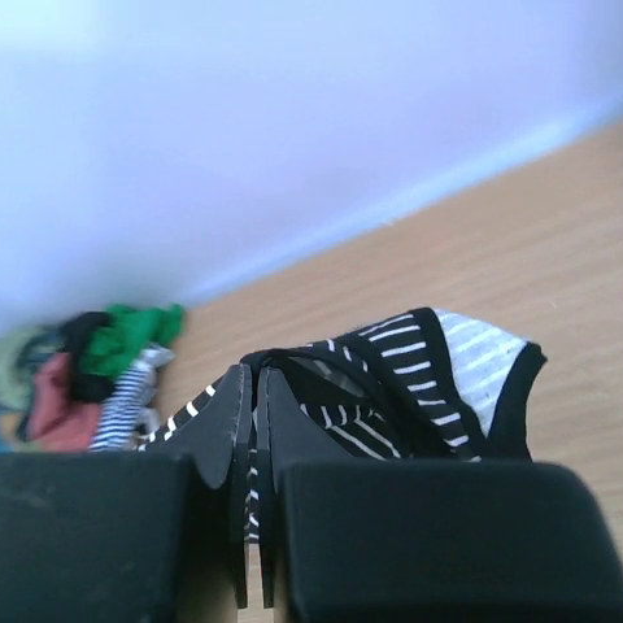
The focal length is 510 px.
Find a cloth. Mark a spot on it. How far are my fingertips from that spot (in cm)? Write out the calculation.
Where the fingertips would meet: pixel (255, 372), depth ≈ 14.9 cm
Cloth: pixel (117, 343), depth ≈ 78.0 cm
Forward = object depth - fingertip depth = 78.0 - 14.9 = 63.1 cm
Right of the fingertips ≈ -22.4 cm
Down from the fingertips ≈ 3.2 cm
Distance = √(forward² + right² + down²) = √(63.1² + (-22.4)² + 3.2²) = 67.0 cm
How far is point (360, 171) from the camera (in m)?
0.68
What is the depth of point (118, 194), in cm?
69.4
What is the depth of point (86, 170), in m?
0.66
